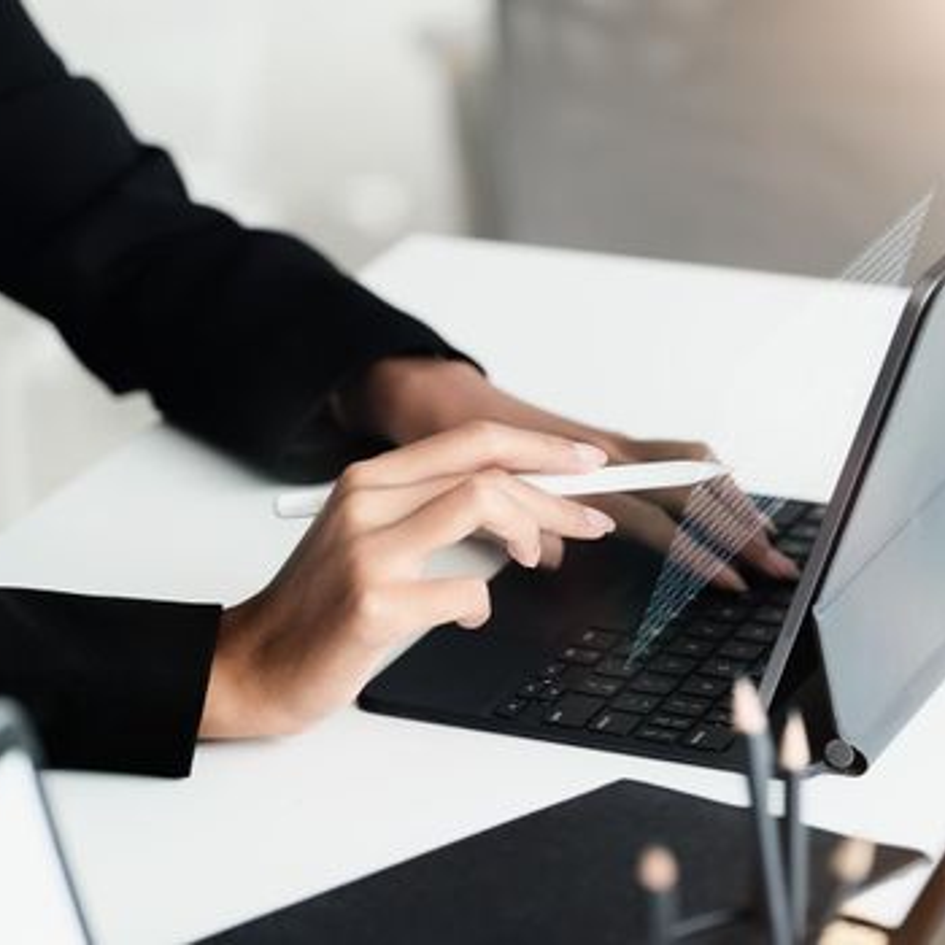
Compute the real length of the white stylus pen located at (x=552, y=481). 0.17 m
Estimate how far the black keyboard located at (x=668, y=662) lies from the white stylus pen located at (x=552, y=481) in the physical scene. 0.08 m
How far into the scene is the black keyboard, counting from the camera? 1.22 m
